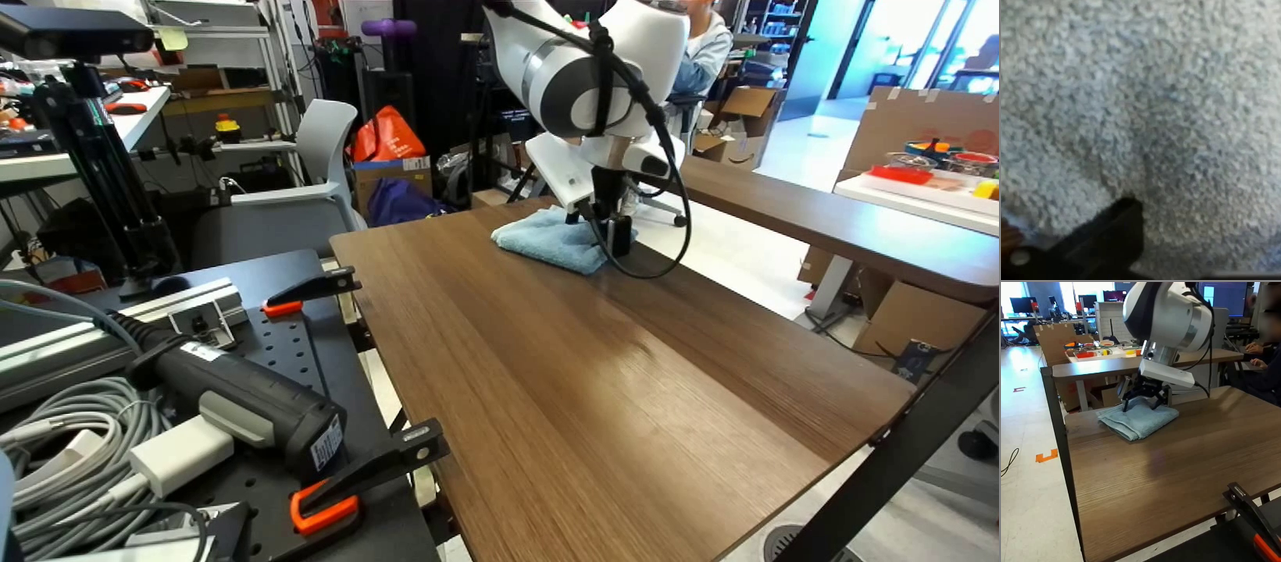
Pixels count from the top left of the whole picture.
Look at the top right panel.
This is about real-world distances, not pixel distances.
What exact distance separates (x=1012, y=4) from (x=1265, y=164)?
9.0 centimetres

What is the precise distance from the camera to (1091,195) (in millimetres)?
127

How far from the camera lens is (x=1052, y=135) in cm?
11.8

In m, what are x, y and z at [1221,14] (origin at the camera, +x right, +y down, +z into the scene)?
(0.023, -0.036, 0.112)

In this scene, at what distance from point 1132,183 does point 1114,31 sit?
5.0 centimetres

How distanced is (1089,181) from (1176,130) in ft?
0.104

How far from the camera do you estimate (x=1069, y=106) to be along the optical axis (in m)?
0.114

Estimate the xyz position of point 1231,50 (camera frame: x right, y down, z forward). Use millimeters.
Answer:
(27, -26, 115)

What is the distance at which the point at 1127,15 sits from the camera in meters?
0.107

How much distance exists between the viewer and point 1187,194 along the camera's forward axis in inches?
5.24

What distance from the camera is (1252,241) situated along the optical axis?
0.467ft

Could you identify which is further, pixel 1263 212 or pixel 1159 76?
pixel 1263 212

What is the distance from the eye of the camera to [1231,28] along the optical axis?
113mm

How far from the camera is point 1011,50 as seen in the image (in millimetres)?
104

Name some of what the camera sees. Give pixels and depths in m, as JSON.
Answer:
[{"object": "towel", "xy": [1164, 68], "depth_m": 0.115}]

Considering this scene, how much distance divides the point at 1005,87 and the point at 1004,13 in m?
0.019
